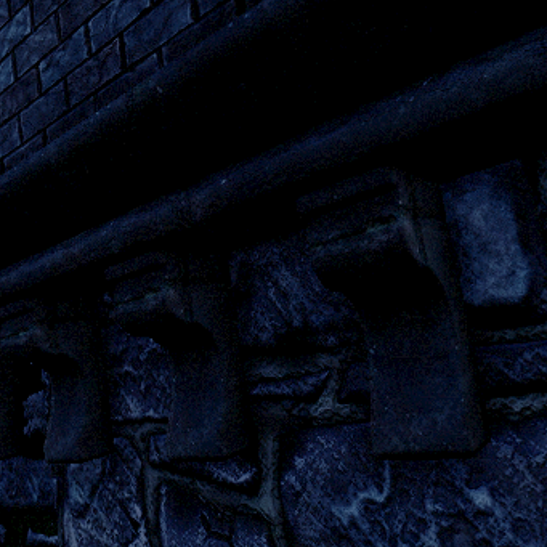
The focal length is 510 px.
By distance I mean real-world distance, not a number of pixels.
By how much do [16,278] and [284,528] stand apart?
1667 mm

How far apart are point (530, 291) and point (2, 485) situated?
3562 mm

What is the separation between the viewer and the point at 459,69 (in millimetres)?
1197

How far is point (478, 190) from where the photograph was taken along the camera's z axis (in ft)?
5.16

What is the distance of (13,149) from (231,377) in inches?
56.4

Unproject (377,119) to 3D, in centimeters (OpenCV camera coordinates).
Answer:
(28, -40, 132)

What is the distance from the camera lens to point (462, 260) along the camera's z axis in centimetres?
161

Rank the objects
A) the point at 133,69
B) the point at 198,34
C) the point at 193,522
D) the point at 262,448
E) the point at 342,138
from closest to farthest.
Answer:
the point at 342,138
the point at 198,34
the point at 133,69
the point at 262,448
the point at 193,522

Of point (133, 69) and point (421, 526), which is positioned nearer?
point (421, 526)

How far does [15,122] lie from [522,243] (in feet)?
7.24

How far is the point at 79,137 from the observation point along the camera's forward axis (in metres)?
1.99

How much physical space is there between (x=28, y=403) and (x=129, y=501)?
1087 millimetres

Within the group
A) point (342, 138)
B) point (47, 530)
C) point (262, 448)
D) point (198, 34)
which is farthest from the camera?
point (47, 530)

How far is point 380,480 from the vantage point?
5.89ft

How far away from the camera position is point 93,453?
107 inches

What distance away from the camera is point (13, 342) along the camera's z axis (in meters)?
2.71

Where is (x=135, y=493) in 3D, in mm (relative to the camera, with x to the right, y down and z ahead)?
(-679, 1111, 2690)

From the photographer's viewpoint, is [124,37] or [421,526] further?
[124,37]

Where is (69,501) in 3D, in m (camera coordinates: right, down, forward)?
(-1.14, 1.30, 3.08)

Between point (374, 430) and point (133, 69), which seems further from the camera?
point (133, 69)

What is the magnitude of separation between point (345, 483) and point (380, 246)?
3.25 ft

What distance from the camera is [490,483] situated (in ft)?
5.09

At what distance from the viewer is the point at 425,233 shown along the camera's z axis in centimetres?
148
